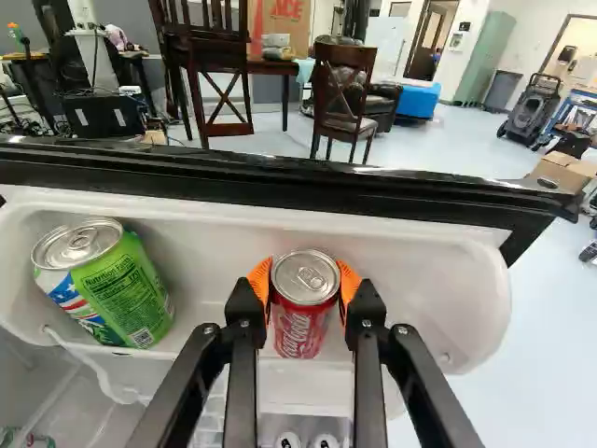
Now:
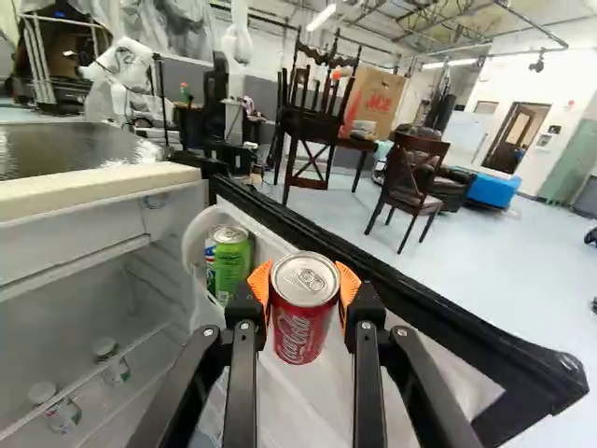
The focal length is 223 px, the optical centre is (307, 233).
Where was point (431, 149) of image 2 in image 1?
[357, 59]
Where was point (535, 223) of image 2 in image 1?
[456, 127]
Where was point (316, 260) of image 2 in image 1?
moved
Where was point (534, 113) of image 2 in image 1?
[445, 10]
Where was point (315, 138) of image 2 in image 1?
[219, 67]
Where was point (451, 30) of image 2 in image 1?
out of view
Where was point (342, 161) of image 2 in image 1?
[263, 95]
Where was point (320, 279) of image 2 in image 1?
moved
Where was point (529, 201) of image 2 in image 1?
[448, 106]
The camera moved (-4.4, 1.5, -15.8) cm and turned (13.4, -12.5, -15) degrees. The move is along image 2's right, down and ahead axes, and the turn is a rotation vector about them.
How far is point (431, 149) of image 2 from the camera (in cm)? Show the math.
In image 1: (357, 59)
Lens distortion: small
Corrected for the turn = (357, 59) rotated by (-13.4, 12.5, 15) degrees = (437, 143)
Parallax in x = 437 - 431 = 6 px, too small to triangulate
Depth by eye ~ 153.7 cm
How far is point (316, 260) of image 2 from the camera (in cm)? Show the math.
In image 1: it moved, so can't triangulate
Depth by eye ~ 18.1 cm
